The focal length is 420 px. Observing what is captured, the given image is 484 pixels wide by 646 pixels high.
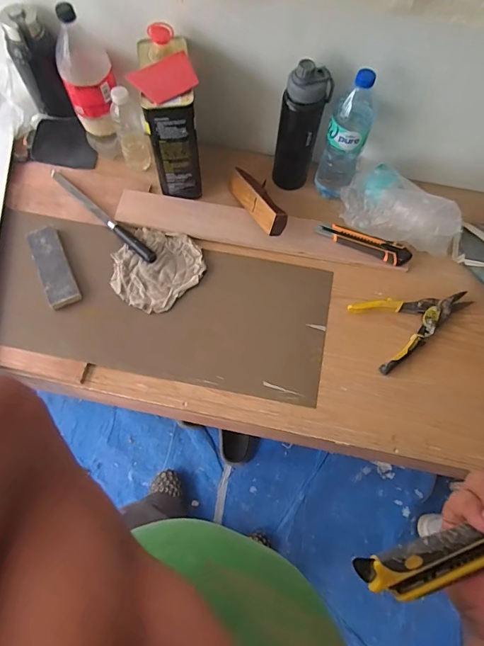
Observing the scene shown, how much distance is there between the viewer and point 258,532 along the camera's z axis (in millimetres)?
1249

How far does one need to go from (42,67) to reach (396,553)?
3.109 ft

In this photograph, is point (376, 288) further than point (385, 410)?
Yes

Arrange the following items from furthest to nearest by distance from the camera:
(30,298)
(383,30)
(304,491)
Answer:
1. (304,491)
2. (30,298)
3. (383,30)

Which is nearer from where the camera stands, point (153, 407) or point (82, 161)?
point (153, 407)

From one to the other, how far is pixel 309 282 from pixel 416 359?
0.827ft

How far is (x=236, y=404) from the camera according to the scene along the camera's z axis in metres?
0.763

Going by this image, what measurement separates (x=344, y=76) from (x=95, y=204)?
546 millimetres

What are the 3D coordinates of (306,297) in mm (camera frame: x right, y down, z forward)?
(131, -52, 845)

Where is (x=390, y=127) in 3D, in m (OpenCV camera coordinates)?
(0.289, -0.381, 0.813)

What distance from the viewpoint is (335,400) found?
29.98 inches

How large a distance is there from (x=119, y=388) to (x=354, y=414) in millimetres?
427

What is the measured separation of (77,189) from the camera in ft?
2.983

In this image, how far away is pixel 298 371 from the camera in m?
0.786

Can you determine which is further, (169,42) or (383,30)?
(169,42)

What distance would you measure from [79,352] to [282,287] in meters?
0.414

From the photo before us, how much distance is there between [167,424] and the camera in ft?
4.413

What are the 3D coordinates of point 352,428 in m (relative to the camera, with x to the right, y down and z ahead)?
(0.195, 0.186, 0.740)

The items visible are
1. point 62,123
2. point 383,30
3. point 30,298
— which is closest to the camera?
point 383,30

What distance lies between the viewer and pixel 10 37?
756 millimetres

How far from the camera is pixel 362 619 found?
46.05 inches

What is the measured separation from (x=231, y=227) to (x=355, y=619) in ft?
3.713

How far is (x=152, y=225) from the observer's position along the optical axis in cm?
88.1
